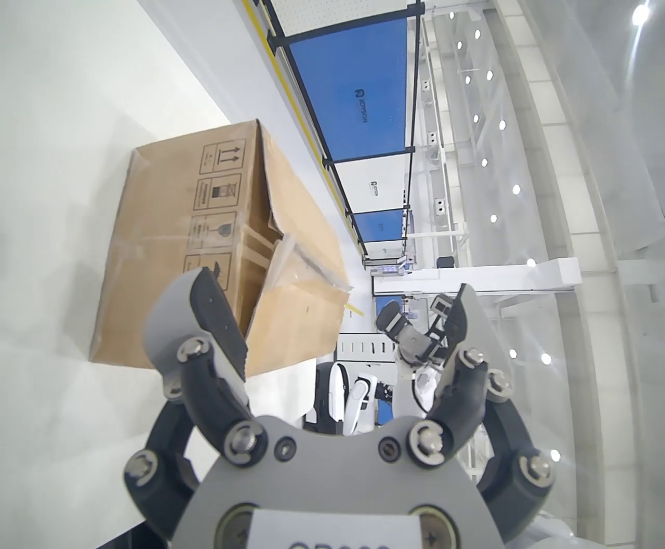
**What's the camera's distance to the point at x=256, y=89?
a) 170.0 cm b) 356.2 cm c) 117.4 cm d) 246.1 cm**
a

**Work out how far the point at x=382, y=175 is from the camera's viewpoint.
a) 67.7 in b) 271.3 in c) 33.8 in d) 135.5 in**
d

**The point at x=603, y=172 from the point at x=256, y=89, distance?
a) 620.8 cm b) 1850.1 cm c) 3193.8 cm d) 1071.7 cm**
a

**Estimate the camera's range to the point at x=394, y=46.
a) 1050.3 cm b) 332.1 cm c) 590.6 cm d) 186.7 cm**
d

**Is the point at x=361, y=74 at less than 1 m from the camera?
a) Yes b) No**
b

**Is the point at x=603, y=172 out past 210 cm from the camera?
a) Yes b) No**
a

